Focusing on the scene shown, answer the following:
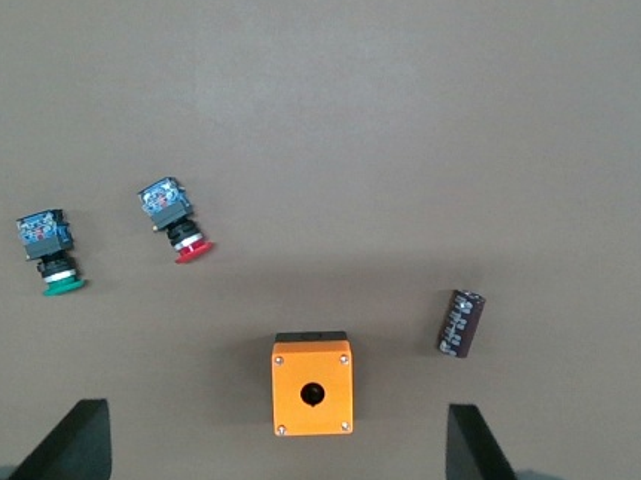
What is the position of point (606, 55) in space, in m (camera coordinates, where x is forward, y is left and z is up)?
(0.547, -0.278, 0.180)

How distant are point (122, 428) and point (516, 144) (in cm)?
48.7

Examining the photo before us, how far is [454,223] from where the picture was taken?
56.9 centimetres

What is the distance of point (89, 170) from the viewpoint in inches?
21.79

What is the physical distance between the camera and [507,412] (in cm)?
60.0

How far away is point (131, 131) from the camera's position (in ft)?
1.801

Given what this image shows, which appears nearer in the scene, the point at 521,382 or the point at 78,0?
the point at 78,0

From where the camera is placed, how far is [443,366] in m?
0.591

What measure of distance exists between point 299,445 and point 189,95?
368 millimetres

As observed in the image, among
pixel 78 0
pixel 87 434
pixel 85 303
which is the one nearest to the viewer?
pixel 87 434

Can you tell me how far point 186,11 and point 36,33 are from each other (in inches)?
5.68

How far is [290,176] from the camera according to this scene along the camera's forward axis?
55.9cm

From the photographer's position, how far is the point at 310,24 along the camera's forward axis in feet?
1.762

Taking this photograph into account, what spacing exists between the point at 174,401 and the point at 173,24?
373mm

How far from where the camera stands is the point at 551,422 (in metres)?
0.603

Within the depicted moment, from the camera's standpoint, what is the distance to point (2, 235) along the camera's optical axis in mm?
561

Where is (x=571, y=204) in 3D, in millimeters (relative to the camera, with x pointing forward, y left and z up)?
(568, -250, 36)

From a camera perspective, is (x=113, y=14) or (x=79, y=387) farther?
(x=79, y=387)

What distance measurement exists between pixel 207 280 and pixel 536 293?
0.329 meters

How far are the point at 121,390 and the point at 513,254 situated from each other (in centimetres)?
41.7

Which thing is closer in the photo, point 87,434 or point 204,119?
point 87,434

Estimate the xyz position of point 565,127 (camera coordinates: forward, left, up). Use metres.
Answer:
(0.557, -0.241, 0.111)

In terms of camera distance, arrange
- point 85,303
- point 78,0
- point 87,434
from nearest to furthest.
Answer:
point 87,434, point 78,0, point 85,303
